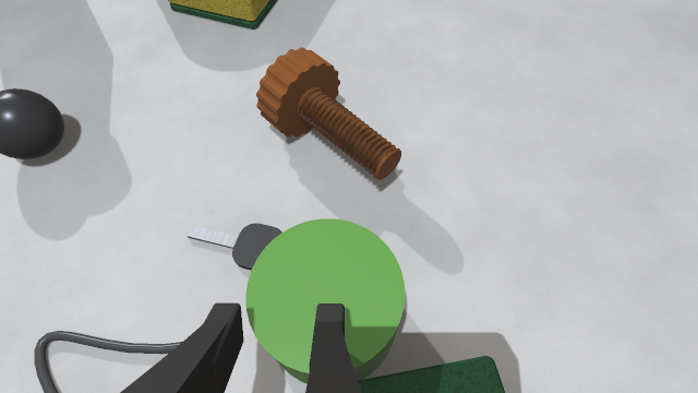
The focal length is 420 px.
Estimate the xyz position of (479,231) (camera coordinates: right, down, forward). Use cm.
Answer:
(6.9, 1.9, 22.1)

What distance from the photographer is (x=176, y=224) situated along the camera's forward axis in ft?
0.746

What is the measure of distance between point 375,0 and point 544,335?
26.2 cm

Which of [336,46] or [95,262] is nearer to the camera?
[95,262]

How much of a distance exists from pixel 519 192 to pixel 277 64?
15.0cm

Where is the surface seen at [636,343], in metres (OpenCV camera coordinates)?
(0.131, 0.067, 0.191)

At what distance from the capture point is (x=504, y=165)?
24.3 cm

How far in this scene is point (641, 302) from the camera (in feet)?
0.657

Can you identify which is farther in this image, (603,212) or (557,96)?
(557,96)

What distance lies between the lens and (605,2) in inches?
12.46

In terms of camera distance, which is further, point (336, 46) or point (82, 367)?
point (336, 46)

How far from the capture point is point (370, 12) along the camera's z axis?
316 mm

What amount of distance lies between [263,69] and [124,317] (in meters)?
0.176

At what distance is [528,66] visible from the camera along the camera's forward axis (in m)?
0.284

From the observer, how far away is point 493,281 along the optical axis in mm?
207

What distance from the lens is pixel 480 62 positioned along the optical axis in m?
0.286

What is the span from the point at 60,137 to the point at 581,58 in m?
0.337

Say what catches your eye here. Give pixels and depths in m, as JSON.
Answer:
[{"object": "key", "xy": [239, 243], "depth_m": 0.217}, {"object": "ball", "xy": [28, 124], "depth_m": 0.226}, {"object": "bolt", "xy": [307, 99], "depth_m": 0.228}, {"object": "cylinder", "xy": [325, 276], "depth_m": 0.166}]
